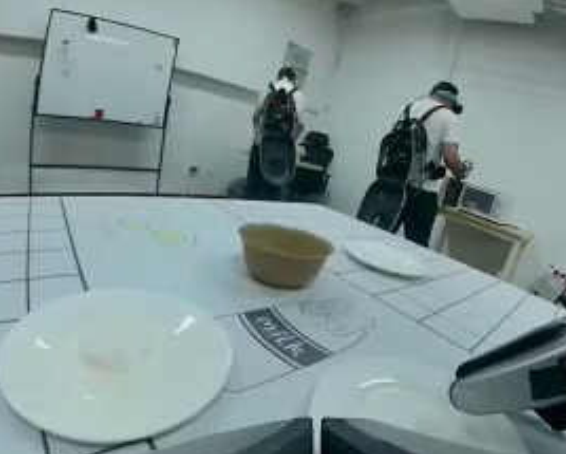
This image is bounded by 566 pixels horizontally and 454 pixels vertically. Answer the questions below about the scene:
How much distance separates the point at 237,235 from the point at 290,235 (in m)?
0.119

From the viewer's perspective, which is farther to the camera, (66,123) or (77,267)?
(66,123)

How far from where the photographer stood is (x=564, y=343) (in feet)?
0.458

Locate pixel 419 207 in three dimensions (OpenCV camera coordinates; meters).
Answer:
(0.915, -0.142, 2.041)

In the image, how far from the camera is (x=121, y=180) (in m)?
3.236

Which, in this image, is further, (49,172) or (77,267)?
(49,172)

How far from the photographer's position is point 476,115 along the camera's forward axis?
312.6 cm

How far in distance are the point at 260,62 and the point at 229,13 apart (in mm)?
704

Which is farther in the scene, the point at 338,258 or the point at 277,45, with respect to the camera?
the point at 277,45

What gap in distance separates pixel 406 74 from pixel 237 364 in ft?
14.396

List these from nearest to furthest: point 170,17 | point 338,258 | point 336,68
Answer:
point 338,258 < point 170,17 < point 336,68

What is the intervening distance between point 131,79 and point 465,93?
349.4 cm

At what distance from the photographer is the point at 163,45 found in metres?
2.895

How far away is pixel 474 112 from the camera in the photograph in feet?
10.319

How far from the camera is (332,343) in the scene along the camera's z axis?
268 millimetres

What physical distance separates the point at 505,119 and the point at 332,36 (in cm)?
275.7

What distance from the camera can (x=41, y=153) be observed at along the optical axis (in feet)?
8.587

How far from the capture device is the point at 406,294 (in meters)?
0.416

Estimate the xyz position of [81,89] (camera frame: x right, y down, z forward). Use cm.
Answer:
(-178.8, -123.6, 255.6)

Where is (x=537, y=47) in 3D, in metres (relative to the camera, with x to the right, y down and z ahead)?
(2.615, -2.003, 2.586)

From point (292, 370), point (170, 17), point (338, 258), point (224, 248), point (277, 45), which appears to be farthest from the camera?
point (277, 45)

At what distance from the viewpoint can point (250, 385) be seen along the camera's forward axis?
200 mm

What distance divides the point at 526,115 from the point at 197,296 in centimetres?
376.1
